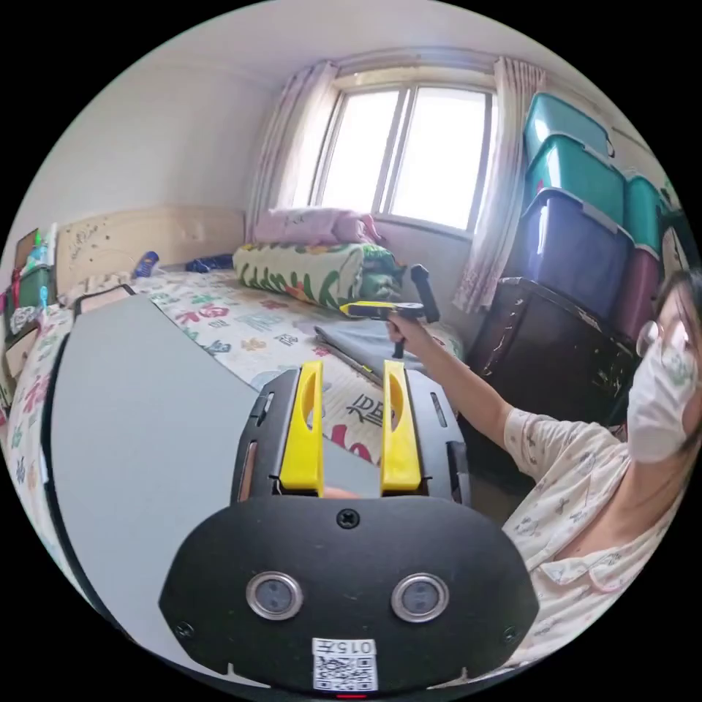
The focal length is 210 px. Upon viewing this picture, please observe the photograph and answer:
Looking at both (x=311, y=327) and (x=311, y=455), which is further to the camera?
(x=311, y=327)

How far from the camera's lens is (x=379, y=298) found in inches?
35.58

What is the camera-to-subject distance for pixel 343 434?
0.31 m

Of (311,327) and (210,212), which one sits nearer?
(311,327)

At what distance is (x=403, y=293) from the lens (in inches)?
46.46

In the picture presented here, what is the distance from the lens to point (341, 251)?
0.77 meters

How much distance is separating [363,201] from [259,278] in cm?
105.5

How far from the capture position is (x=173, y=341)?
1.284ft

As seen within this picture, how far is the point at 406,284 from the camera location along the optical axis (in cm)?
116.1

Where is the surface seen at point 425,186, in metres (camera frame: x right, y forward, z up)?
(0.481, 1.080, 1.188)

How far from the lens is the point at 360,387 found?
43.0 centimetres

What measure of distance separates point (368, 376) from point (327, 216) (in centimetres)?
76.6

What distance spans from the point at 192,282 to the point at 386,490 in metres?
1.43

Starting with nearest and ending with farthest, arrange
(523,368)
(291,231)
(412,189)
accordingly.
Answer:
(523,368) < (291,231) < (412,189)

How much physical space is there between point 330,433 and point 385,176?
5.583 feet

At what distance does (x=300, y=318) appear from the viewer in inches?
28.19

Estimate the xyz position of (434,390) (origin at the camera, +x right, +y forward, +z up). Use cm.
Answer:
(3.9, 9.6, -1.6)

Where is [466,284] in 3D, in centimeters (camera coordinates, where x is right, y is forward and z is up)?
(55.1, 89.6, 36.6)

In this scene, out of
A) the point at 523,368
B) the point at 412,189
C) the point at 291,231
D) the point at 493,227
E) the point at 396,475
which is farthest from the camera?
the point at 412,189

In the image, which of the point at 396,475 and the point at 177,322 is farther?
the point at 177,322

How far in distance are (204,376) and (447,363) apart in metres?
0.47

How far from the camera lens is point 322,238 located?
0.83m

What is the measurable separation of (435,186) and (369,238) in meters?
0.77
